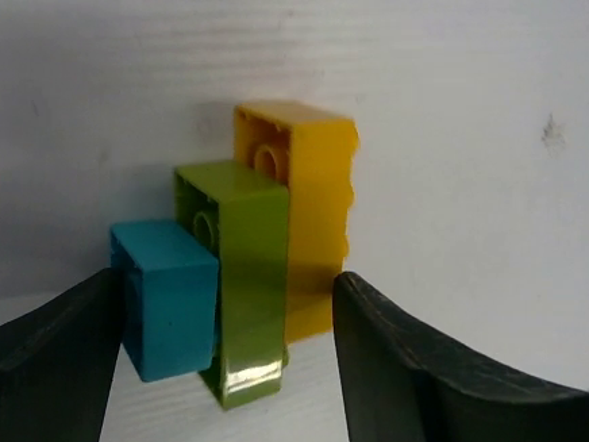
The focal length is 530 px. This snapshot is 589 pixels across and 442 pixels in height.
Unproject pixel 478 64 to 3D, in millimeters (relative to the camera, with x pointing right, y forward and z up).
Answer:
(67, 200, 58)

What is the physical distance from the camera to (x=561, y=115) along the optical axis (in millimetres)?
240

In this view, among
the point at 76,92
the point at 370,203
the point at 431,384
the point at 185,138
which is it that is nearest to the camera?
the point at 431,384

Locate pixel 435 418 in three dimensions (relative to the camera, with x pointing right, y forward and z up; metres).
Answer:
(0.018, 0.069, -0.025)

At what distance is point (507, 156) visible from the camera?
22.8cm

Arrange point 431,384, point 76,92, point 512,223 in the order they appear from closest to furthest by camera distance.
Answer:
point 431,384
point 76,92
point 512,223

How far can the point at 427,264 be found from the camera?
223mm

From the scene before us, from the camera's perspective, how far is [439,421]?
0.067m

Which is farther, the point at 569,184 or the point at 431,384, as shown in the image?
the point at 569,184

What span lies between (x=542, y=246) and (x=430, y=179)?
0.096m

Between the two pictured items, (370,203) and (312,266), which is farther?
(370,203)

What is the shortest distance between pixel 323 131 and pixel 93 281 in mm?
68

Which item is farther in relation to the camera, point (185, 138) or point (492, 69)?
point (492, 69)

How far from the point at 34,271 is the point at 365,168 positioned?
111 mm

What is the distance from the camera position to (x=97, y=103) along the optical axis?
0.128 meters

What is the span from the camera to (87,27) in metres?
0.121

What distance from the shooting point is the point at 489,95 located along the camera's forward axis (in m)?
0.209

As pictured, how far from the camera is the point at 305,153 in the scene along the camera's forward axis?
132 millimetres

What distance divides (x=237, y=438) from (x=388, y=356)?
12.7cm

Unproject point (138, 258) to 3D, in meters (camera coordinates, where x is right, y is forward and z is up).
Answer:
(-0.037, 0.122, -0.009)

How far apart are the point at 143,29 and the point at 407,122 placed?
0.099 m

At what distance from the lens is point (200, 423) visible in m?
0.183

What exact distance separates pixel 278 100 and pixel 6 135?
0.076 meters
